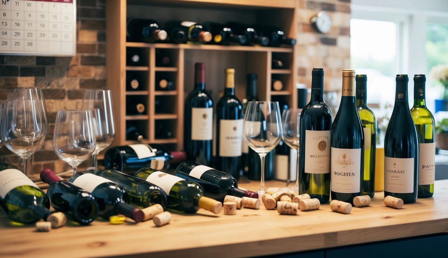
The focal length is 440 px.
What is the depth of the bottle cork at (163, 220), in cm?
95.5
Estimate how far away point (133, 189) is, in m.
1.06
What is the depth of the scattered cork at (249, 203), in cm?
112.4
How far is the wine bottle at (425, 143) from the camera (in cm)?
125.3
